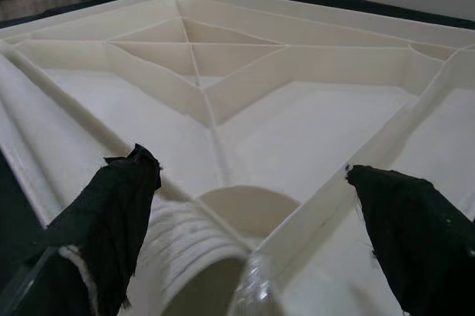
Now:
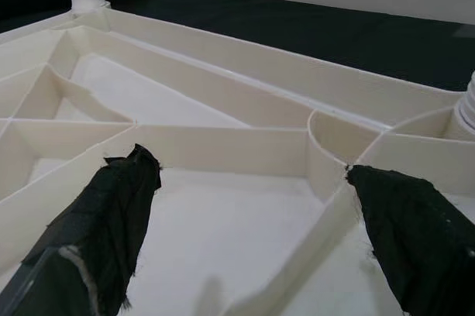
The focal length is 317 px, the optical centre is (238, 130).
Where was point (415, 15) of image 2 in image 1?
out of view
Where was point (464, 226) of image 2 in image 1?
on the gripper
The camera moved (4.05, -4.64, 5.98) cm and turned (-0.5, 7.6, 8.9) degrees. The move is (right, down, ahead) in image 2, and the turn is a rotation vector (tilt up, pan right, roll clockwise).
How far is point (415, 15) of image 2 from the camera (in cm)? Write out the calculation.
In image 1: out of view, so can't triangulate
Depth ≈ 37.5 cm
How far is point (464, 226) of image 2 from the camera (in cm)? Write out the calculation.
In image 1: it moves with the camera, so can't triangulate
Depth ≈ 6.3 cm
